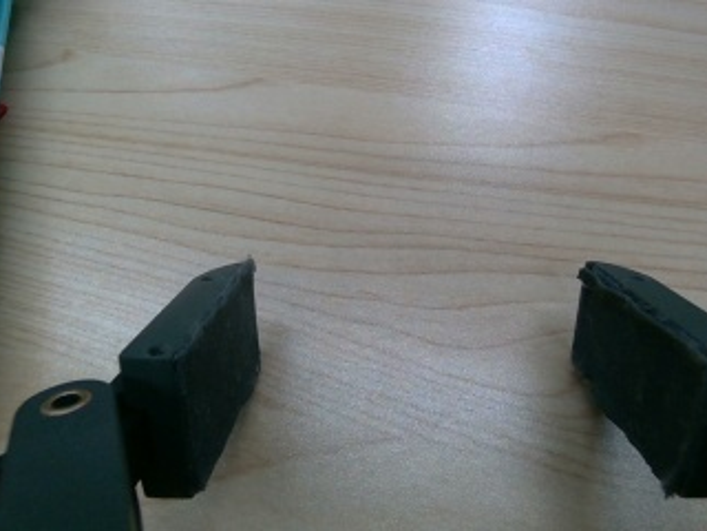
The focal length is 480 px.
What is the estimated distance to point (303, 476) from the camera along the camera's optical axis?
0.307 feet

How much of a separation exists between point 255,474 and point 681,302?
8.1cm

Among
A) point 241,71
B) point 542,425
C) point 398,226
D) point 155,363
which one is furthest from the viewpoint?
point 241,71

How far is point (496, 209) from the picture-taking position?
0.12m

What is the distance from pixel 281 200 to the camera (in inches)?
5.01

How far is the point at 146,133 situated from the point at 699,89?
165 mm

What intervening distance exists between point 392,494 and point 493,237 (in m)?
0.06

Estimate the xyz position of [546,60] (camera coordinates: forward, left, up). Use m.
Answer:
(0.149, -0.061, 0.065)

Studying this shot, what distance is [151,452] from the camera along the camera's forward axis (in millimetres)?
66

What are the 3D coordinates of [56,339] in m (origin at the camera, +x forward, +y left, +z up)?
(0.111, 0.067, -0.017)

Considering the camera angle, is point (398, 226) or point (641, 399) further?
point (398, 226)

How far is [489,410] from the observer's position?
0.10 m

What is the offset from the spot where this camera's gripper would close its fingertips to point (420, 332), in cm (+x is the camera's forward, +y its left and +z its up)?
(-0.5, -0.1, -0.9)

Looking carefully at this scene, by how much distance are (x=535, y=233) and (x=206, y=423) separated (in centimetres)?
8.7

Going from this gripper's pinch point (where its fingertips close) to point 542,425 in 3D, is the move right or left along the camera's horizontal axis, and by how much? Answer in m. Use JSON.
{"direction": "right", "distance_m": 0.024}

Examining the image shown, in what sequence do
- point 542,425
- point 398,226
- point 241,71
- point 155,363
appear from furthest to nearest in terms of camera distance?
point 241,71 → point 398,226 → point 542,425 → point 155,363

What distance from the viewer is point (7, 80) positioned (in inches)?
6.16

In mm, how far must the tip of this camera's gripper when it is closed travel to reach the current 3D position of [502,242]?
26

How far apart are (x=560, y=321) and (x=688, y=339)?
0.146ft

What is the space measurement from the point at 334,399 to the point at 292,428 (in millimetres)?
10

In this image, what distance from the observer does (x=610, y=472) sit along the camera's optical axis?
90mm

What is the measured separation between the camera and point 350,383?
0.10 meters

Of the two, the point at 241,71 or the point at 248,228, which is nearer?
the point at 248,228

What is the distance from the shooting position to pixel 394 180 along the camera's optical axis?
128 mm

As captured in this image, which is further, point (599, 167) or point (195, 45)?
point (195, 45)

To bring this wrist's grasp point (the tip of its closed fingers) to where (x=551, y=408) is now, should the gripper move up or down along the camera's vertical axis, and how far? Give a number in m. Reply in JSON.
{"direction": "down", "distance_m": 0.023}

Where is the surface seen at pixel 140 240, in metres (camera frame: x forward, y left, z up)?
(0.123, 0.053, 0.006)
